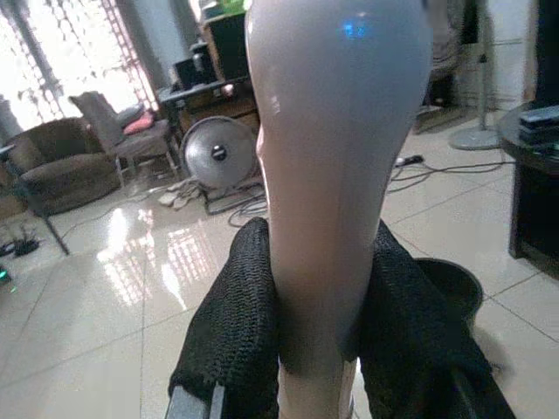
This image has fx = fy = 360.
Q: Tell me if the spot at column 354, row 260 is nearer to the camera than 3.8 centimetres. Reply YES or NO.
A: NO
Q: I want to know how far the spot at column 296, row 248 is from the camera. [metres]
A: 0.061
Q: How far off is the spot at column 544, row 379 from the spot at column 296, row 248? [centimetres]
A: 102.9
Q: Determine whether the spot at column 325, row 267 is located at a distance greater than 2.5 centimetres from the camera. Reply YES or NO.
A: YES
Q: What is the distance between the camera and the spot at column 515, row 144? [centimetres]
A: 99.6
